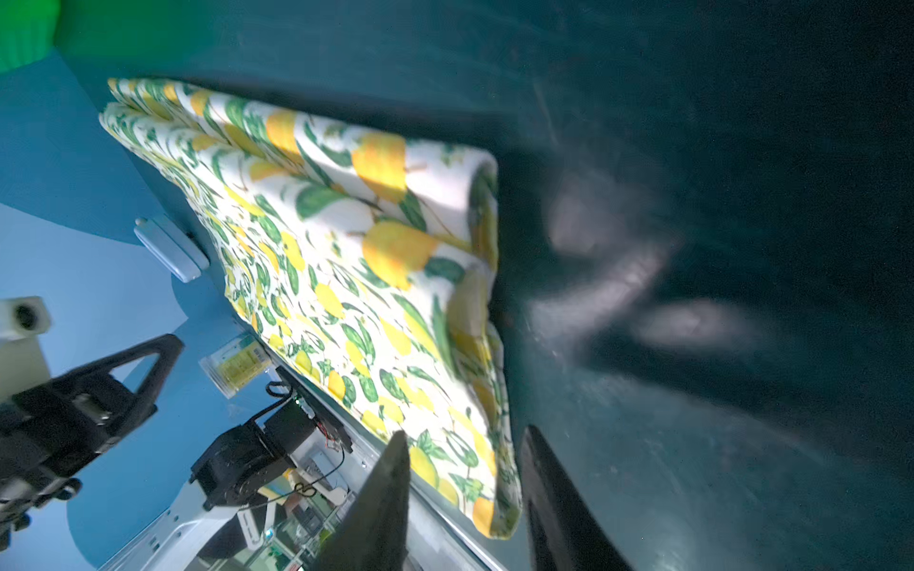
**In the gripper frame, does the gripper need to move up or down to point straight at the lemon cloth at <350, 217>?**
Up.

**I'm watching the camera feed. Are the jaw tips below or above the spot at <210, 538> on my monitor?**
Above.

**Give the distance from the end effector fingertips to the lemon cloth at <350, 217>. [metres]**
About 0.076 metres.

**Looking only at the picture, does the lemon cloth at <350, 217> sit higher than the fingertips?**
Yes.

